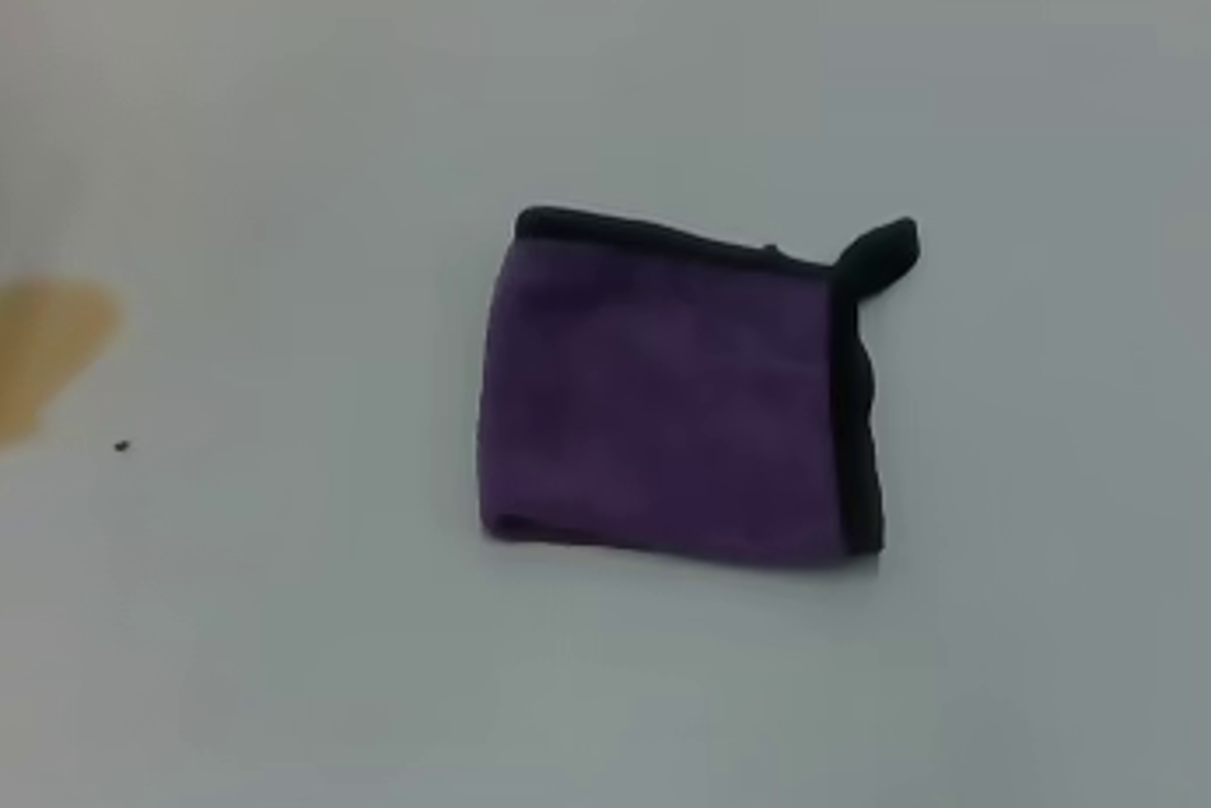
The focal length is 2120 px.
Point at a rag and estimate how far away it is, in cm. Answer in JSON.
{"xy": [670, 397], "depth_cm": 60.6}
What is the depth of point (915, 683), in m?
0.572
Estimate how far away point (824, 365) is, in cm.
61.7
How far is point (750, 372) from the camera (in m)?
0.613
